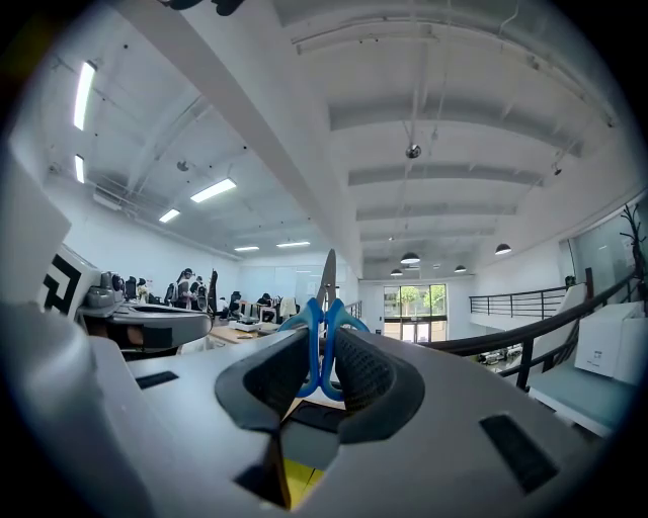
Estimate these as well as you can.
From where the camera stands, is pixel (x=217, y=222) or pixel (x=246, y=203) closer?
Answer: pixel (x=246, y=203)
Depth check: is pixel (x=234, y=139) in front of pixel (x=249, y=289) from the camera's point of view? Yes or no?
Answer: yes
